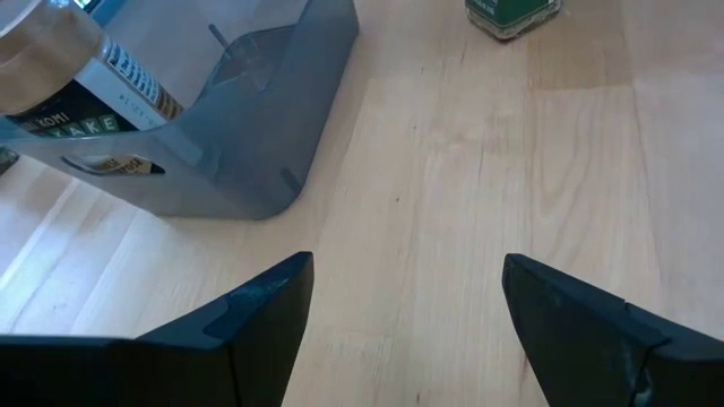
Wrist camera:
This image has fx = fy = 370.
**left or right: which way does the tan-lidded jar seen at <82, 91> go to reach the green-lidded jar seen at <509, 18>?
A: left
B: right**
B

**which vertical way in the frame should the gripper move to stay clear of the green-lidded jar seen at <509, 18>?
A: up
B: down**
B

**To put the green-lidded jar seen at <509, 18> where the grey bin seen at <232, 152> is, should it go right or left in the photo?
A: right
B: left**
B

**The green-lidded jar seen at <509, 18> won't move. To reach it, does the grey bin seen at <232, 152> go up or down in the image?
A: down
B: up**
B

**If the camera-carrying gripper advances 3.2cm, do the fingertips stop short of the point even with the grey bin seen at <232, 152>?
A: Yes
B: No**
A

